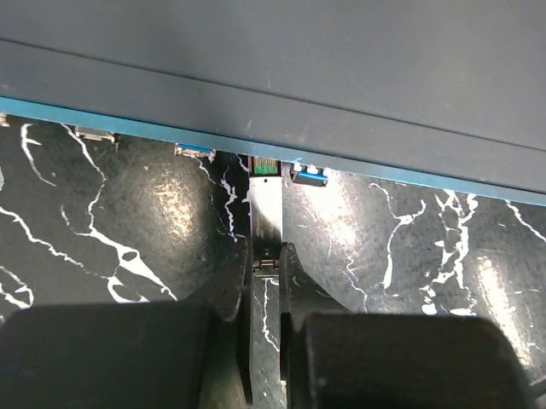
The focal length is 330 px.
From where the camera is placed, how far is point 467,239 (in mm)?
179

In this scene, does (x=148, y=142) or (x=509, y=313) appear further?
(x=148, y=142)

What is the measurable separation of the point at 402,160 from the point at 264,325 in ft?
0.364

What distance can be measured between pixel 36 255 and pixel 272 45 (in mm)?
141

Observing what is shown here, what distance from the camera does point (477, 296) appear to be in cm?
19.0

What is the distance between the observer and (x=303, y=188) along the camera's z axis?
16.1cm

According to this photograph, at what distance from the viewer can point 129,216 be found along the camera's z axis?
6.05 inches

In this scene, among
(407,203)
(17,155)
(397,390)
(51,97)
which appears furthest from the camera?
(407,203)

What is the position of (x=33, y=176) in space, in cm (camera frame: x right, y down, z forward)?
(-10.5, -1.4, 14.4)

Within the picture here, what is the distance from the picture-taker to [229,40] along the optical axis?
0.332 feet

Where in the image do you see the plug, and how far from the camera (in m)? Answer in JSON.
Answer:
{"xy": [266, 209], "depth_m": 0.141}

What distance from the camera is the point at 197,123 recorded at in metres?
0.106

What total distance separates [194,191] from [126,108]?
0.058m

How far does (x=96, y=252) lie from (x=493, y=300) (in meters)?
0.217

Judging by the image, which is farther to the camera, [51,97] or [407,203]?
[407,203]

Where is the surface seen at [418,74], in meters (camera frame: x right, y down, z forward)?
(0.049, -0.045, 0.111)

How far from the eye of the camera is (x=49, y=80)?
0.321 feet

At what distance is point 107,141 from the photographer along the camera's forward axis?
0.474 feet
